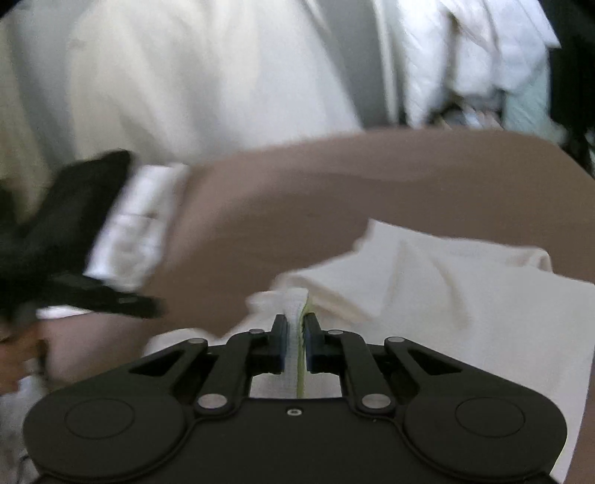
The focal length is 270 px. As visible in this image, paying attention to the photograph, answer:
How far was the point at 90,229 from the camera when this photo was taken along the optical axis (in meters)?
0.314

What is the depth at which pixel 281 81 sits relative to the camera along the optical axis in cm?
56.2

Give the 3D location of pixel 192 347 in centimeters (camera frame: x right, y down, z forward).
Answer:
(-3.3, 2.9, 8.6)

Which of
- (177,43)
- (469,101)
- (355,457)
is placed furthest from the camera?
(469,101)

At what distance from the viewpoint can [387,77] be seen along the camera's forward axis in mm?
664

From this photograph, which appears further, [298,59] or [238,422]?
[298,59]

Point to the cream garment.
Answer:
[465,316]

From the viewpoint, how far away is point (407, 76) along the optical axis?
631 mm

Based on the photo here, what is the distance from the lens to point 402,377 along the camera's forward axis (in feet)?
0.230

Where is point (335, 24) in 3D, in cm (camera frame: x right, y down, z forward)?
(11.5, -61.7, 53.1)

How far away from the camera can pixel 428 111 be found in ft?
2.277

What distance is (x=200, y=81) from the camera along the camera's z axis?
53.3 centimetres

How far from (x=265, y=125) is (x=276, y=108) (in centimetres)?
5.0

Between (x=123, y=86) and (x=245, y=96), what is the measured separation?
1.082 ft

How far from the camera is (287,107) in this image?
599 millimetres

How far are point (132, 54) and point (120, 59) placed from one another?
41 millimetres

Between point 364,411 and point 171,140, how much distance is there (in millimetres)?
697

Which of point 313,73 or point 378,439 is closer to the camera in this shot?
point 378,439
